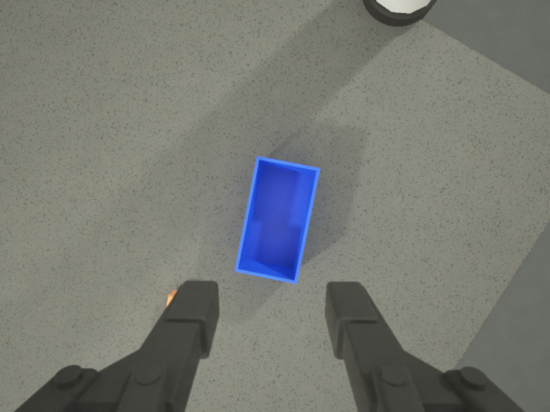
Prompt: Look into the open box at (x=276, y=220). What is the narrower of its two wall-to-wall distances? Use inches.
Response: 2.4 in.

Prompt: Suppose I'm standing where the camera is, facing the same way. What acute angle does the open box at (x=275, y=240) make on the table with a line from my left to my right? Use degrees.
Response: 79°.

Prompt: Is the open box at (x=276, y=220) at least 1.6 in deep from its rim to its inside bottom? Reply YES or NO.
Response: YES.

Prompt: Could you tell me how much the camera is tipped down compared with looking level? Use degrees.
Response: 87°.

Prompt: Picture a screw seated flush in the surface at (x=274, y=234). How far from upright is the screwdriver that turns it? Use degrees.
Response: 0°.

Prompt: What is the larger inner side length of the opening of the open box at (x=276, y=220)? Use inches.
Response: 4.6 in.

